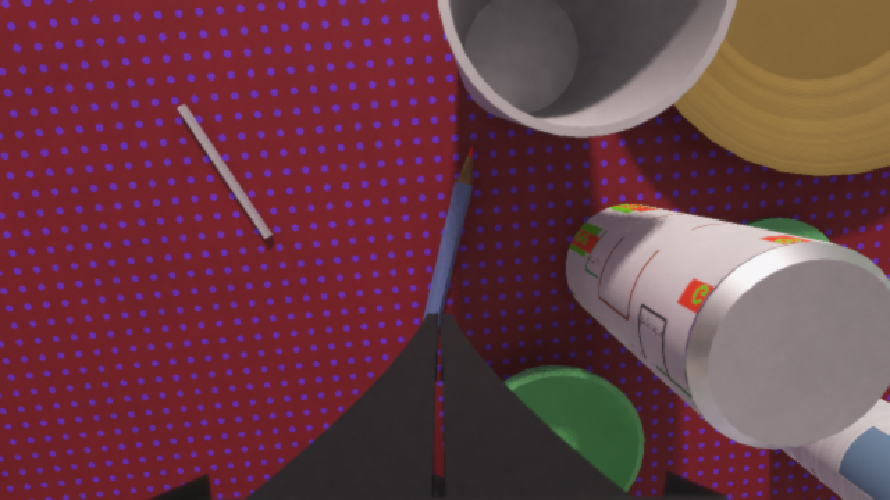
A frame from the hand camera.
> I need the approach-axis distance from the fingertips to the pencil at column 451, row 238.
71 mm
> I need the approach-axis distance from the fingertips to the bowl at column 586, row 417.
74 mm
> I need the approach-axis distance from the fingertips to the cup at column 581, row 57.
76 mm
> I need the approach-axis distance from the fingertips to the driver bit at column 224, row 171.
73 mm
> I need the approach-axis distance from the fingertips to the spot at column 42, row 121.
76 mm
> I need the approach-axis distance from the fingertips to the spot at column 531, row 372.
50 mm
